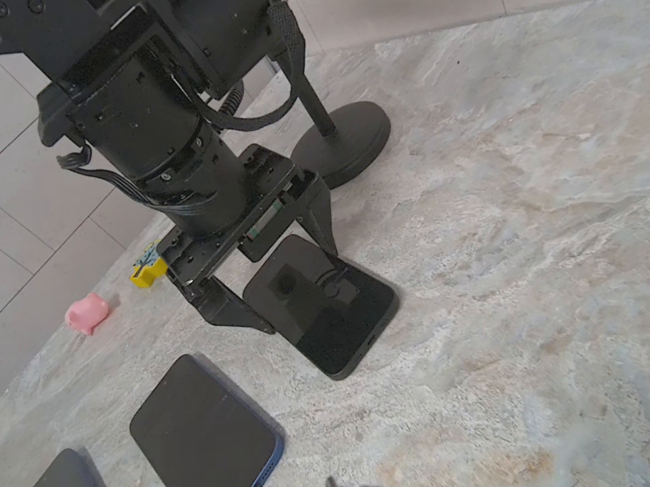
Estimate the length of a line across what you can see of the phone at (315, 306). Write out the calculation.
Physical size ≈ 7.1 cm
Edges: (289, 341), (349, 263)
Size in the image = √((349 - 289)² + (341 - 263)²) = 98 px
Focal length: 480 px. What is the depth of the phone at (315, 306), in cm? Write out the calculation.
Distance from the camera = focal length · physical size / size in the image = 480 · 7.1 / 98 = 34.8 cm
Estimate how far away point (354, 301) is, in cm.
34.8
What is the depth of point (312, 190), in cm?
33.8
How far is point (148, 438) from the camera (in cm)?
37.0
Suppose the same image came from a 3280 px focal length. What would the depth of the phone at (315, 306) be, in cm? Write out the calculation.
Distance from the camera = focal length · physical size / size in the image = 3280 · 7.1 / 98 = 237.6 cm
